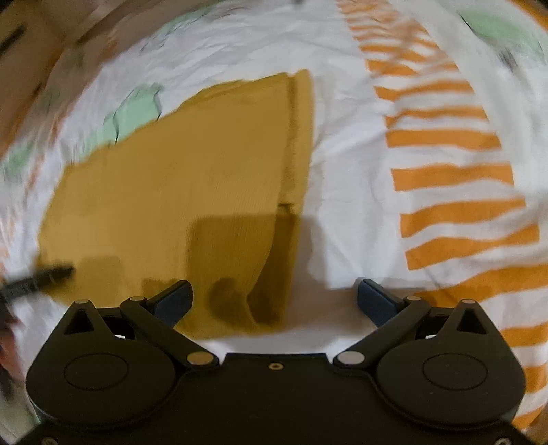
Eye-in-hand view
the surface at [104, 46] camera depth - 68.0 cm.
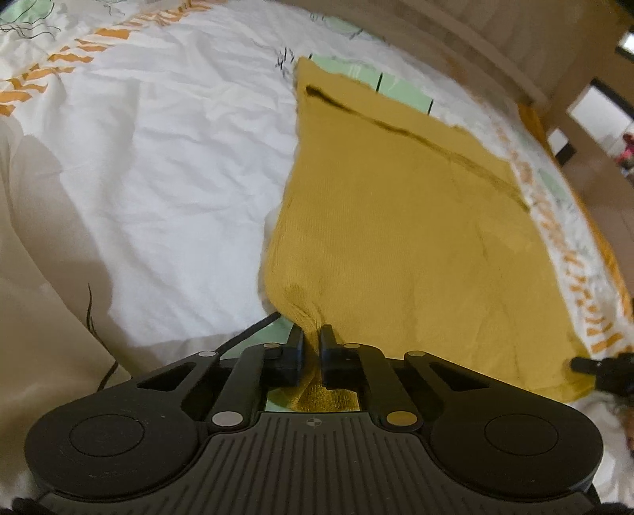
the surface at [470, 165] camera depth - 36.4 cm.
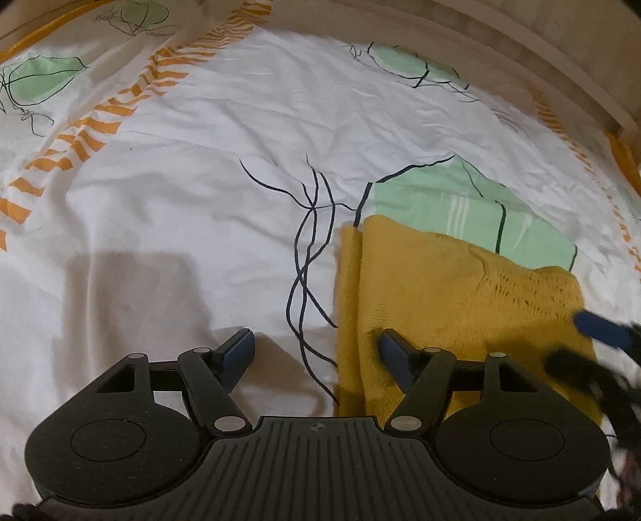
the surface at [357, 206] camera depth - 22.7 cm.
